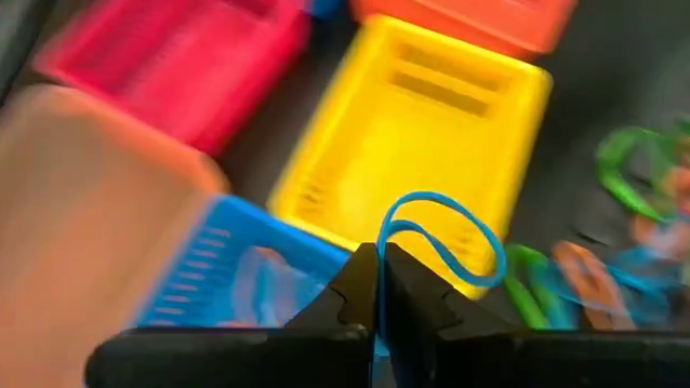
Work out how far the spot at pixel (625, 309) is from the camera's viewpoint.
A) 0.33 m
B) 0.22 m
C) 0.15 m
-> B
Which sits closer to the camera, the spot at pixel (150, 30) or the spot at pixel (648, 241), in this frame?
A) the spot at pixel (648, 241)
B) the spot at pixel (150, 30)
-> A
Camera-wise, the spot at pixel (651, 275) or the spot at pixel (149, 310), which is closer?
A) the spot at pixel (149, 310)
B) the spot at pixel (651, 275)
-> A
